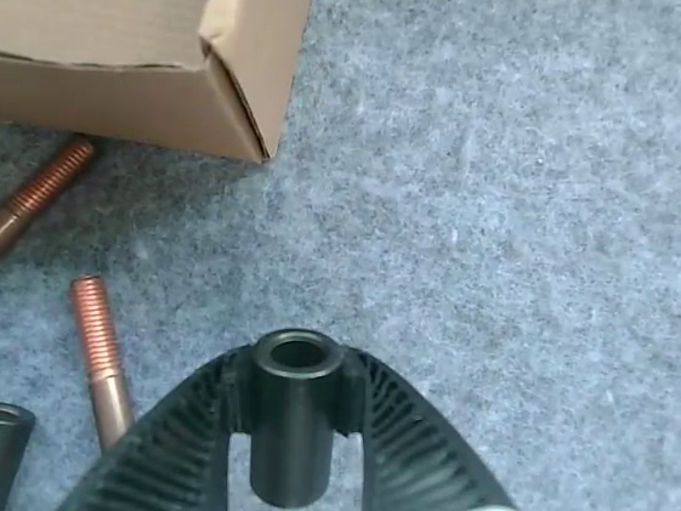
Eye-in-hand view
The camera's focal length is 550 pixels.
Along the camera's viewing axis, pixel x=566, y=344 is 15.4cm out.
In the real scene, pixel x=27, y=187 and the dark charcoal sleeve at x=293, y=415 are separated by 10.7cm, point to point.
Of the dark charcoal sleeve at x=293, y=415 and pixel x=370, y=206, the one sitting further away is pixel x=370, y=206.
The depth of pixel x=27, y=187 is 15.8cm.
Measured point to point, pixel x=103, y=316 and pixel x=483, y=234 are 10.9cm apart.
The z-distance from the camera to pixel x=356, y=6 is 17.0cm.
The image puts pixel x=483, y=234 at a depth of 15.9cm.
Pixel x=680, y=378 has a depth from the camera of 15.2cm.
